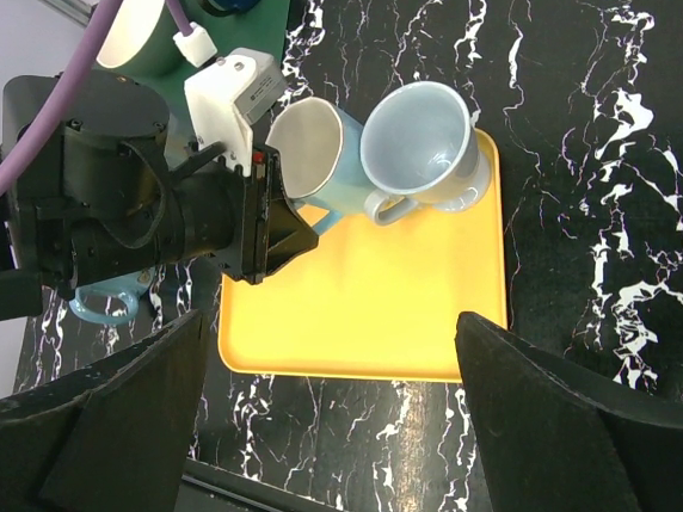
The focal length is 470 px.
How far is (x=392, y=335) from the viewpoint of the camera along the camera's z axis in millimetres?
422

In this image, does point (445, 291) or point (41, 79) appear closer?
point (41, 79)

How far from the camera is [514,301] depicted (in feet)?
1.238

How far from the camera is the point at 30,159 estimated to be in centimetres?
19.3

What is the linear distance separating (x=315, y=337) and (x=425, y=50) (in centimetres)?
30.5

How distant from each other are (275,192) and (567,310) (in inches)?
9.34

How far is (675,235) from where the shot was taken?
1.083 ft

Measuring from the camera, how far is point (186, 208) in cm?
29.2

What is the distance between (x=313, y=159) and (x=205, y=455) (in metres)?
0.351

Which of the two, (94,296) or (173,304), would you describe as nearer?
(173,304)

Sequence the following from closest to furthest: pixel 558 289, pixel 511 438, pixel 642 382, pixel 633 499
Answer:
1. pixel 633 499
2. pixel 511 438
3. pixel 642 382
4. pixel 558 289

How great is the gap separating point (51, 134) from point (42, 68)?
790 mm

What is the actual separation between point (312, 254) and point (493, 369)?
378mm

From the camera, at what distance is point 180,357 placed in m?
0.121

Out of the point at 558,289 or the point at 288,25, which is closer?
the point at 558,289

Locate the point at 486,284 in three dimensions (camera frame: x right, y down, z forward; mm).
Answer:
(120, 24, 387)

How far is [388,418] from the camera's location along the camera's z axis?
16.20 inches

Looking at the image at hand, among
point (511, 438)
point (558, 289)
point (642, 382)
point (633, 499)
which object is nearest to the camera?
point (633, 499)

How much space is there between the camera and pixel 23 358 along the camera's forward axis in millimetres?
740

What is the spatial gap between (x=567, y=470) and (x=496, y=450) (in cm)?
3.7

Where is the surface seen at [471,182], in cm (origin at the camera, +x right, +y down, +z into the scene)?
(10.3, -5.9, 37.2)

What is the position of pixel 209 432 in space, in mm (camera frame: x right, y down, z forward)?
(-146, 196, 513)

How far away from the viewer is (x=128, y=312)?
1.927 ft
